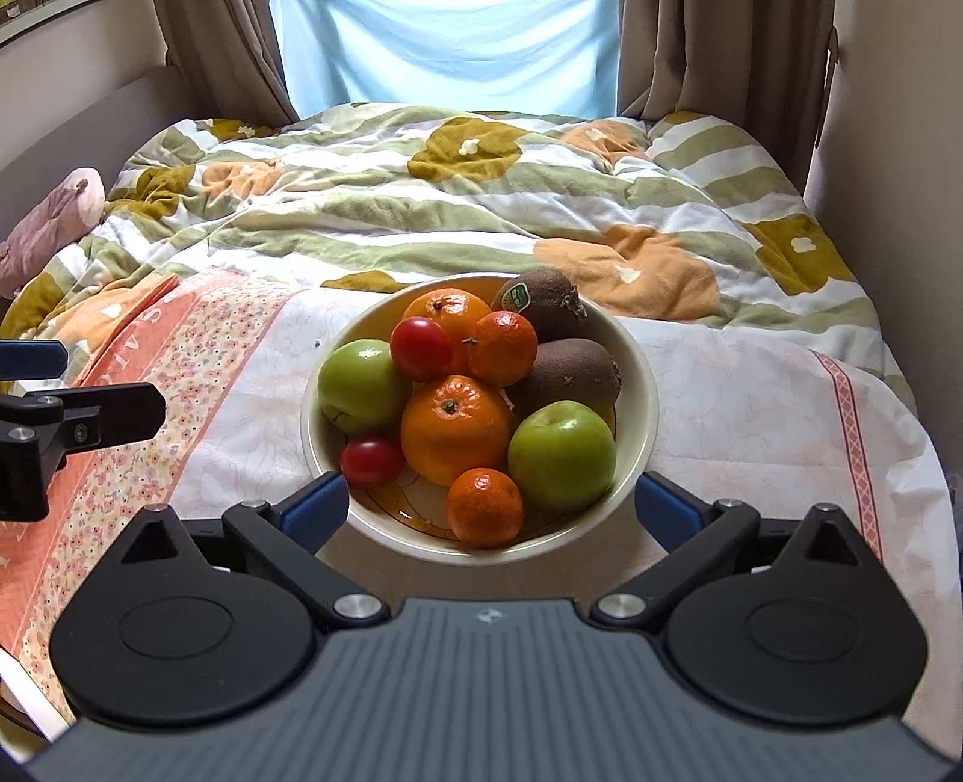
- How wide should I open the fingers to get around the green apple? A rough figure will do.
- ~2 in
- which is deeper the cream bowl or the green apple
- The cream bowl
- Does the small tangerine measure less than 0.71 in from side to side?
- Nope
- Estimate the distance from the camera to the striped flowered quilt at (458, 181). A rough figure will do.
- ~32 in
